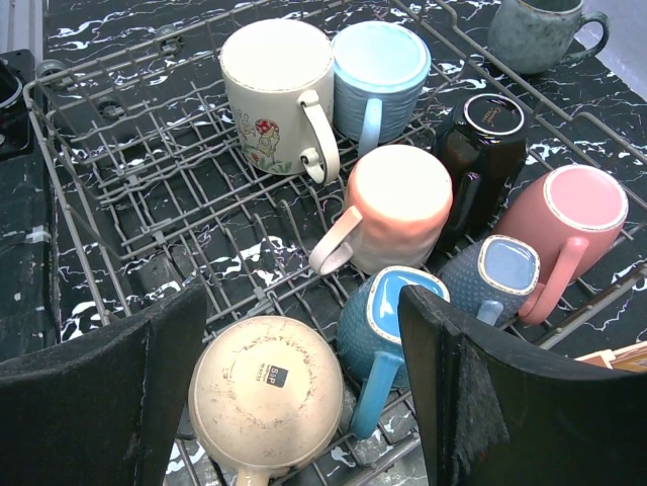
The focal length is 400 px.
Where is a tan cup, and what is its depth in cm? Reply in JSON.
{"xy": [265, 389], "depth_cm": 22.7}
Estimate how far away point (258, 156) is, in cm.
40.4
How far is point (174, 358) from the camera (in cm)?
11.5
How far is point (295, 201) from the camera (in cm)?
41.9
